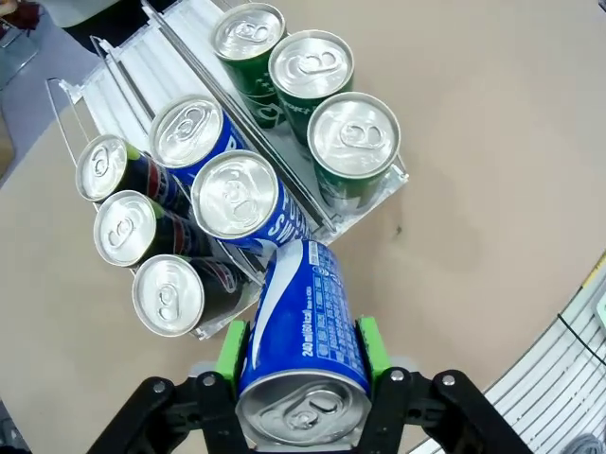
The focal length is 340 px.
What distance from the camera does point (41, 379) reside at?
0.334m

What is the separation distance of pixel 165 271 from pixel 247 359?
0.108 metres

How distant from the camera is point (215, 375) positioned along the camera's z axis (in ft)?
0.340

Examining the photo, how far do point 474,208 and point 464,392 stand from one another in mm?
261

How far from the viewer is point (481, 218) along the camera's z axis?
12.19 inches

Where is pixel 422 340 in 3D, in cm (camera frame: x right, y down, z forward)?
(11.3, 10.7, 30.2)

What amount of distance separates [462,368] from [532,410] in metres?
0.268

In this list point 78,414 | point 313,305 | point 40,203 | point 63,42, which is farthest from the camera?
point 63,42

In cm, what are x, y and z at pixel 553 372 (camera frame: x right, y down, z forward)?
(39.1, 22.5, 40.0)

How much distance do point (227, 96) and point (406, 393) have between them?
33.6 centimetres

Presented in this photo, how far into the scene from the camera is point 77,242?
348 mm

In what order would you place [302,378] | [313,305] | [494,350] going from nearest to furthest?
[302,378] < [313,305] < [494,350]

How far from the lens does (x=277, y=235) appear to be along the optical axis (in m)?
0.187

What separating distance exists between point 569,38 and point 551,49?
0.060m

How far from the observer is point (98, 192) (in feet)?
0.699

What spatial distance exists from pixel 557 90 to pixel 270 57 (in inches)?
14.37

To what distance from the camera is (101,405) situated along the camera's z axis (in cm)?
32.3

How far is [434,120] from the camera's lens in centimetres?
32.5

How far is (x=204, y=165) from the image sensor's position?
0.180 m

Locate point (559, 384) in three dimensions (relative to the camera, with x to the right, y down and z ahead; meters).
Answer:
(0.408, 0.249, 0.396)

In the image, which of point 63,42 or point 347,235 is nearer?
point 347,235

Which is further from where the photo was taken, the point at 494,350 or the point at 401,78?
the point at 401,78

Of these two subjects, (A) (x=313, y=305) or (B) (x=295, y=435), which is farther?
(A) (x=313, y=305)
